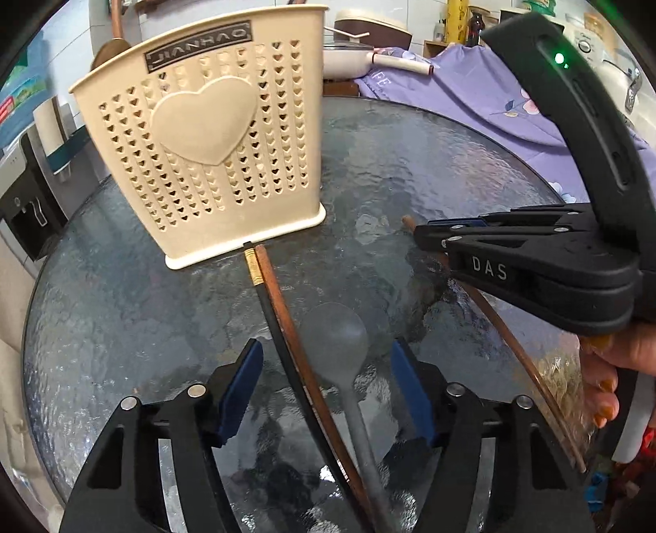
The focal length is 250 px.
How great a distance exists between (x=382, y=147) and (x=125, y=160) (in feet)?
0.924

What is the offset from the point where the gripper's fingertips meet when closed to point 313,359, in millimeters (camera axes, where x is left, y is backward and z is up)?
(7, -3, -11)

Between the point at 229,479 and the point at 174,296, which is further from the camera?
the point at 174,296

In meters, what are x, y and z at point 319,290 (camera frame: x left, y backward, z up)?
(0.005, -0.160, -0.009)

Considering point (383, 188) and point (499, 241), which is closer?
point (499, 241)

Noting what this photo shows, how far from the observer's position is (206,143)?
110 mm

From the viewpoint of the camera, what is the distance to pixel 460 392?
2.75 inches

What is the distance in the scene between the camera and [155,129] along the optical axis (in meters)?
0.090

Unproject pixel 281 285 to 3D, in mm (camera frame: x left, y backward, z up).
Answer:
(30, -163, -6)

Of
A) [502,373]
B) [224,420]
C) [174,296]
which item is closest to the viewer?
[224,420]

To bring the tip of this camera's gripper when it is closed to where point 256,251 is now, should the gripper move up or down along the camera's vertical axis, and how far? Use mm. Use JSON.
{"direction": "up", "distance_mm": 53}

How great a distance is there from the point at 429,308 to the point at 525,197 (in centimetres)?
23.5

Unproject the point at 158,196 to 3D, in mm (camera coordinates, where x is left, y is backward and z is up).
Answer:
(102, -121, 48)

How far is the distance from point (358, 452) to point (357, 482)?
0.057 ft

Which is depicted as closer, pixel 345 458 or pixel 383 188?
pixel 345 458

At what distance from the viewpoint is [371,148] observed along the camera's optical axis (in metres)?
0.283

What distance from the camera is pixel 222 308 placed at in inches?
6.00

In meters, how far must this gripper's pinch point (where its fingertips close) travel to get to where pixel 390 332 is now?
0.039

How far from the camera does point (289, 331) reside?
0.141m

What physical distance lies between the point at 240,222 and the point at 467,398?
0.540ft

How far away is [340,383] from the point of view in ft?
0.409

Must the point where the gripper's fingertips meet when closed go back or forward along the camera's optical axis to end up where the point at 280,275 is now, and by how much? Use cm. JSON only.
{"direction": "forward", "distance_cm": 3.7}

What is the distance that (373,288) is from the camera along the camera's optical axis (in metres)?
0.160

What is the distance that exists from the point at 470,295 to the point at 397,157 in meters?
0.192

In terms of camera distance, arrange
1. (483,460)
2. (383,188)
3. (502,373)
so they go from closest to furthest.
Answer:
(483,460) < (502,373) < (383,188)

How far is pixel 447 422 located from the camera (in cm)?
6.1
